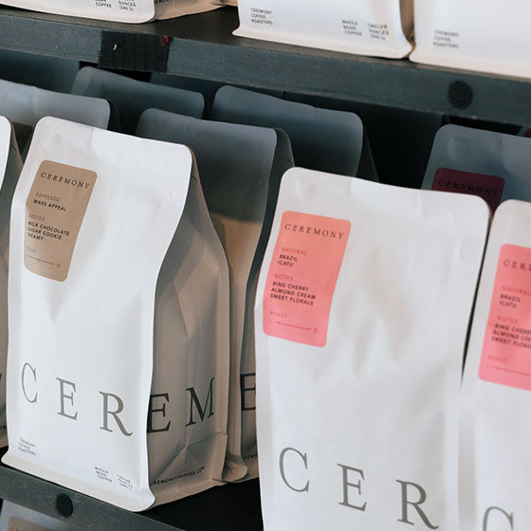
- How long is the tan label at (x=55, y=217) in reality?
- Around 0.074 m.
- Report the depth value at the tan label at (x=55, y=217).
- Around 1.218 m.
